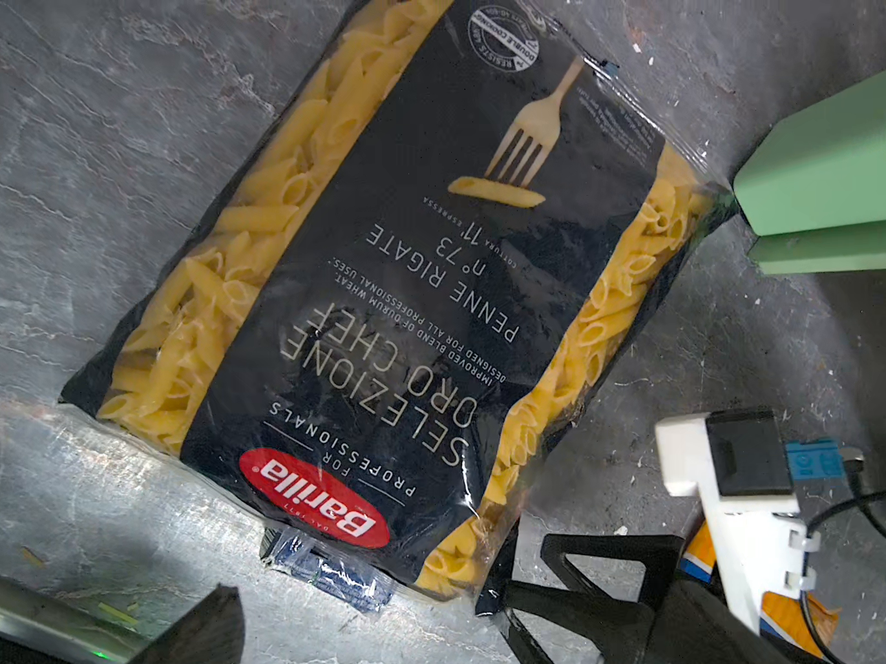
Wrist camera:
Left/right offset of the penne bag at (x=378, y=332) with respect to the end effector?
0.028 m left
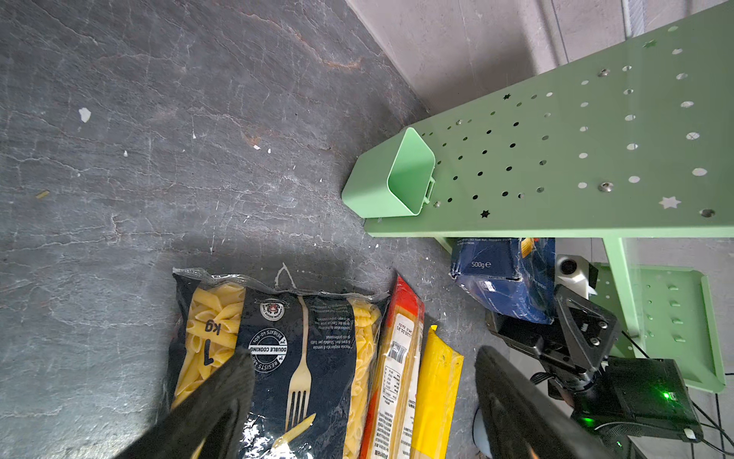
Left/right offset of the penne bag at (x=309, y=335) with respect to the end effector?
0.049 m left
